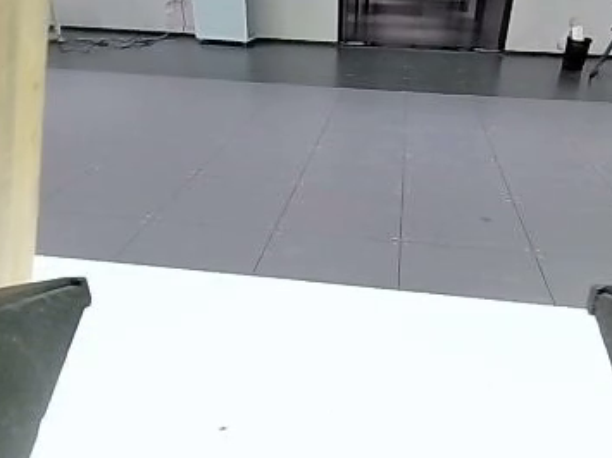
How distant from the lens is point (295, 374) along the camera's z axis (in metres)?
0.288

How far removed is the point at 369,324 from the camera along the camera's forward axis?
324mm

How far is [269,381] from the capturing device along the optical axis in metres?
0.285

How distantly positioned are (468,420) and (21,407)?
23.0 centimetres

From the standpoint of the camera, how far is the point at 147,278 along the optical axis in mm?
369

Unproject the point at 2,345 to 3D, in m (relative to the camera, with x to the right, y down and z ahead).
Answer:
(-0.042, 0.016, 0.076)

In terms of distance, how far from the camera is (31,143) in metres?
0.126

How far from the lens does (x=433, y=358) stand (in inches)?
11.74

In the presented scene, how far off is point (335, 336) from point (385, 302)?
0.163 ft

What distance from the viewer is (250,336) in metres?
0.315

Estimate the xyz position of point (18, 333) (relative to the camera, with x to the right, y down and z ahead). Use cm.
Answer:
(-4.2, 1.5, 7.9)

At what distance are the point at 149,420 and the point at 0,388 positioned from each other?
0.669 ft

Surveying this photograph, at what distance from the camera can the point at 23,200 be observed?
5.01 inches

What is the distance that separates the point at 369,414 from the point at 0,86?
0.217m

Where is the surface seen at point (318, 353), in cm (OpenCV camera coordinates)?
(0.7, 7.4, 30.3)

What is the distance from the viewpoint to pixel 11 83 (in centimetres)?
11.4
